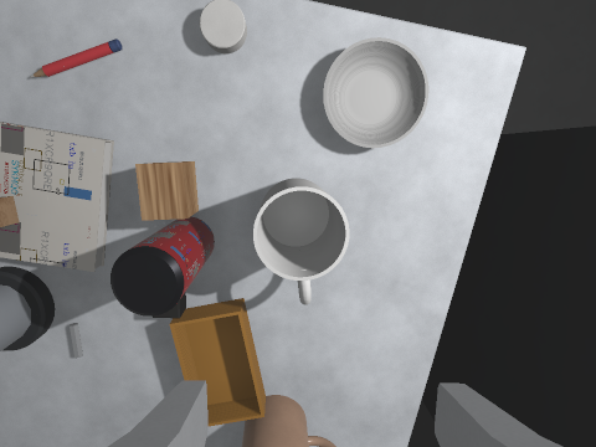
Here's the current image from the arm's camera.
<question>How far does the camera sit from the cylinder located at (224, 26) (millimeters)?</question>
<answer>330mm</answer>
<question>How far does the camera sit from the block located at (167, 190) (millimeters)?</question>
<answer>328mm</answer>
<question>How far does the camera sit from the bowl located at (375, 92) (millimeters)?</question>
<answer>365mm</answer>
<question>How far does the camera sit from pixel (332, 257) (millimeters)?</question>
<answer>304mm</answer>
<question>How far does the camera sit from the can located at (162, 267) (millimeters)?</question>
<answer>254mm</answer>
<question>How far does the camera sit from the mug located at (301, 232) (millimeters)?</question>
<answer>387mm</answer>
